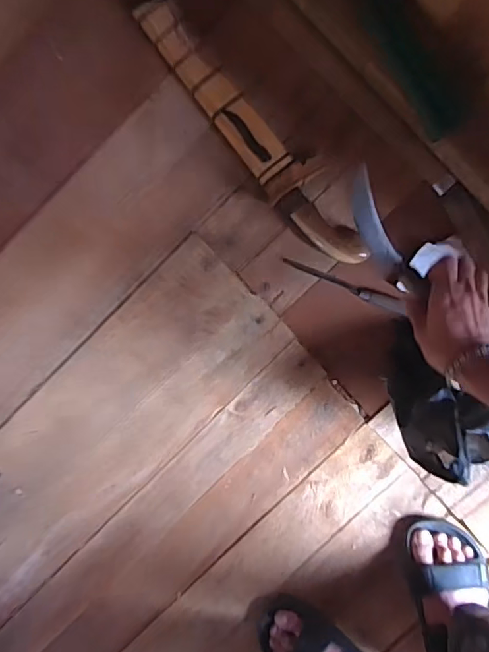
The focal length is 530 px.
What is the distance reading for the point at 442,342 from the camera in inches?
21.05

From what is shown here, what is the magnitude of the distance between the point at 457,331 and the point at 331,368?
277mm

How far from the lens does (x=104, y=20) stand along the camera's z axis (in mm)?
793

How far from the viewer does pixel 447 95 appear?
69.1 centimetres

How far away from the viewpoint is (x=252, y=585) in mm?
795

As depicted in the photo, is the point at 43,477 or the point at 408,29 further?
the point at 43,477

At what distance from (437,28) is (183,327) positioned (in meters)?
0.500

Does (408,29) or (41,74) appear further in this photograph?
(41,74)

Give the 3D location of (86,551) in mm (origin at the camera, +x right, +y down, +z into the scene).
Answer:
(-239, 341, 782)

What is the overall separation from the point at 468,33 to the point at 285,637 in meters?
0.835

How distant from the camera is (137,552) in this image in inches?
30.71

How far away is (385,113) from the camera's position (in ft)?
2.404

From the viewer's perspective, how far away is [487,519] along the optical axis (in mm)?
775

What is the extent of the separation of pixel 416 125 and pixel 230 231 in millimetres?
287

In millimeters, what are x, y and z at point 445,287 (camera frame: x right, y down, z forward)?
(203, -38, 540)

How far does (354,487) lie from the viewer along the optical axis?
783 millimetres

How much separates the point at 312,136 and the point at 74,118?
1.196ft

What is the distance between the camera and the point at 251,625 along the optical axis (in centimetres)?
79.8

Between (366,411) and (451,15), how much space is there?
514mm

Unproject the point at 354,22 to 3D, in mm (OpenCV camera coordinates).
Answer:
(144, -397, 709)
